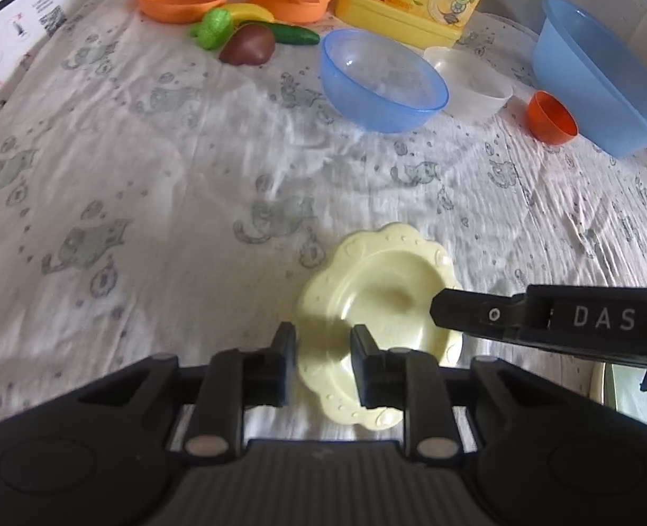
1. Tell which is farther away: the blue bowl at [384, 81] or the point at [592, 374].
The blue bowl at [384, 81].
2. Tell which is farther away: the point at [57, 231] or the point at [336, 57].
The point at [336, 57].
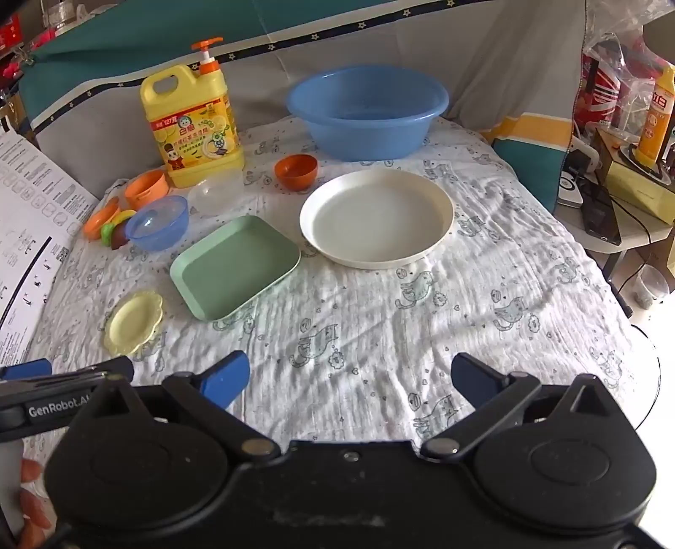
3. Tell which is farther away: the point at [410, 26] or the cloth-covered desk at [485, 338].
The point at [410, 26].
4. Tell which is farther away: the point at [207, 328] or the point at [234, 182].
The point at [234, 182].
